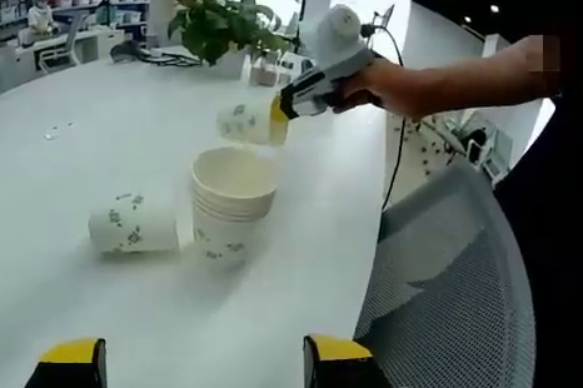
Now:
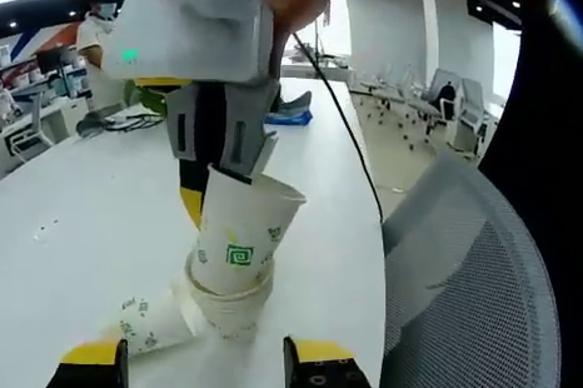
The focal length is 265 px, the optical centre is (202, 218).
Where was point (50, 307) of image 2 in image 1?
[43, 196]
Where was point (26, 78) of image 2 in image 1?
[70, 0]
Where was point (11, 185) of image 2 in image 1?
[33, 90]
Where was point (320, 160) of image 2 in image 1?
[340, 139]
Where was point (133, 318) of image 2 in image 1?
[124, 210]
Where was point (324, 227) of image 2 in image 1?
[328, 193]
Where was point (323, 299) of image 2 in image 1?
[312, 254]
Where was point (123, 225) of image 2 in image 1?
[135, 140]
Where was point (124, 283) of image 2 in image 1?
[122, 188]
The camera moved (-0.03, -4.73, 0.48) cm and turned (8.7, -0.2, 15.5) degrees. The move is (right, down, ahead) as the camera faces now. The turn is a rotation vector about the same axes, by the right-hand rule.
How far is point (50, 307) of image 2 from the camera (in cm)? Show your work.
In image 1: (43, 196)
Lens distortion: too large to triangulate
Depth by eye ≈ 31.8 cm
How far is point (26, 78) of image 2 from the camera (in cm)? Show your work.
In image 1: (70, 0)
Lens distortion: too large to triangulate
Depth by eye ≈ 383.3 cm
